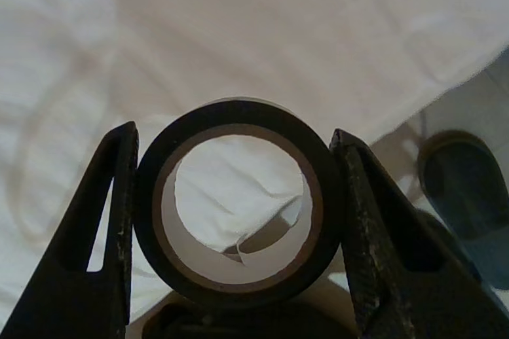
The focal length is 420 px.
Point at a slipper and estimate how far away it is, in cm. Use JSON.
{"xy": [471, 213], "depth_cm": 59.8}
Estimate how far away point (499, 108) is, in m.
0.598
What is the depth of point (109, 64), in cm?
18.5
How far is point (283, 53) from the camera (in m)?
0.170
